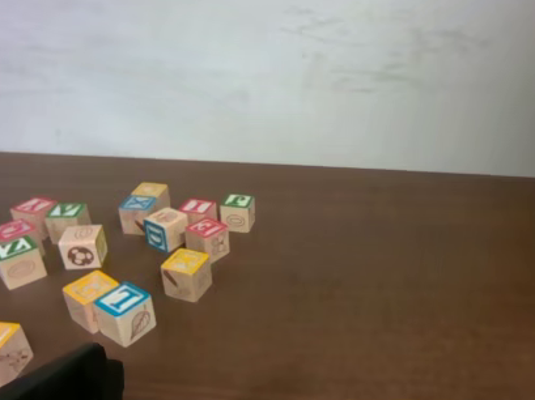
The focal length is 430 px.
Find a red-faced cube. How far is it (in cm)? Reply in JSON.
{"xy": [208, 234], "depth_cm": 39.4}
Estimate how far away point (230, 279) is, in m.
0.389
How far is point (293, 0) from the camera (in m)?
0.519
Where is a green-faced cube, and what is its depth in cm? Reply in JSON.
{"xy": [240, 203], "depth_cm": 45.1}
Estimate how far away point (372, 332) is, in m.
0.340
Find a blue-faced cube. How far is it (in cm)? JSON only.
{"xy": [123, 307], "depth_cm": 30.6}
